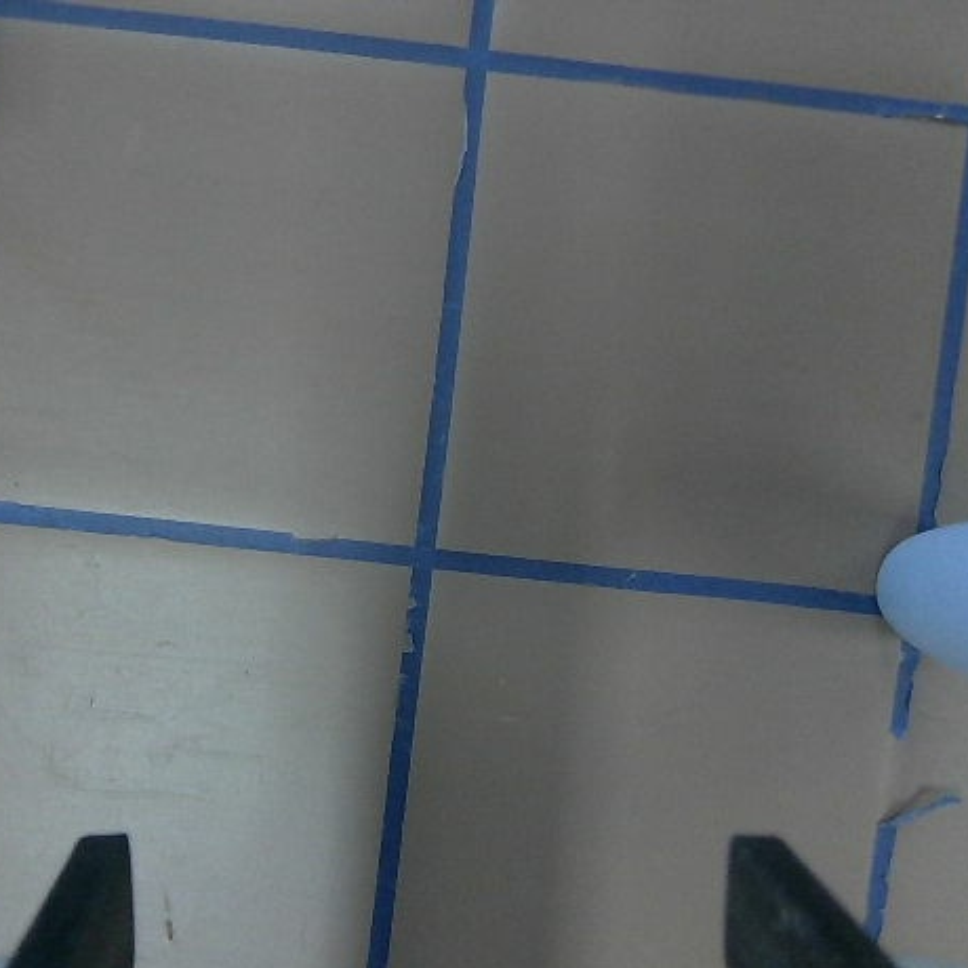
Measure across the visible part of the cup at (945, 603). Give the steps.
Physical size ≈ 6.1 cm
Endpoints: (945, 527), (945, 663)
Size in pixels = 663 - 527 = 136 px
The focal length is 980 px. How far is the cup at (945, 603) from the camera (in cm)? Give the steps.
Depth = focal length × physical size / size in pixels = 980 × 6.1 / 136 = 44.0 cm
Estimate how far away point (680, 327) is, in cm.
46.8
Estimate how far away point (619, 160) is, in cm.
46.5
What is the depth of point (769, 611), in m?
0.47
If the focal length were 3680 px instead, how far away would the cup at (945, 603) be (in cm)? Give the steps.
Depth = focal length × physical size / size in pixels = 3680 × 6.1 / 136 = 165.1 cm
